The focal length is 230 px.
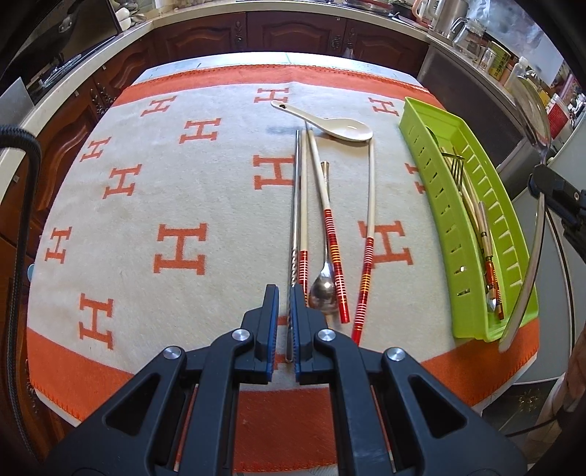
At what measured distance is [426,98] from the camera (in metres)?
0.345

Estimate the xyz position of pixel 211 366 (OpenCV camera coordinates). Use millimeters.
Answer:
(-25, 45, 61)

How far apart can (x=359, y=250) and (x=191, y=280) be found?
13.5cm

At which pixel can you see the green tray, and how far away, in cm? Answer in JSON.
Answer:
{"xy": [414, 139], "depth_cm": 23.2}

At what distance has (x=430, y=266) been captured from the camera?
0.175 m

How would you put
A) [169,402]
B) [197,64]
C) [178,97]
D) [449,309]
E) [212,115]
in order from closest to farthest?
[169,402], [449,309], [212,115], [178,97], [197,64]

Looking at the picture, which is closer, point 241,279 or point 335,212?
point 241,279

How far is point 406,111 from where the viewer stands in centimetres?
23.9

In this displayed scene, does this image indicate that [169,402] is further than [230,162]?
No

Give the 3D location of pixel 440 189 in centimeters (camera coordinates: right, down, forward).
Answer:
(15.4, -4.1, 18.5)

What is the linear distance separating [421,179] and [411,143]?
53mm

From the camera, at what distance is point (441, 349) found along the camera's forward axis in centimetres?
13.9

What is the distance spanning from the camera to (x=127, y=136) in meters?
0.230

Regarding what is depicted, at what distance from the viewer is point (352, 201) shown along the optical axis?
200 millimetres

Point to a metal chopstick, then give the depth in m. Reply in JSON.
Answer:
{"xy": [295, 204], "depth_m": 0.193}

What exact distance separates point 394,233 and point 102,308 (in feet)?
0.880

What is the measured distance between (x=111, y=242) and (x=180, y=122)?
6.71 inches

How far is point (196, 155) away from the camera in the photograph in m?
0.215

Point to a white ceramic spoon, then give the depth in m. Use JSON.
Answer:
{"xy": [329, 122], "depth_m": 0.240}

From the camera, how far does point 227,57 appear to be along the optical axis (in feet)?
1.185

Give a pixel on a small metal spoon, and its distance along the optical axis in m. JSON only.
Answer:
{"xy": [322, 289], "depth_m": 0.157}
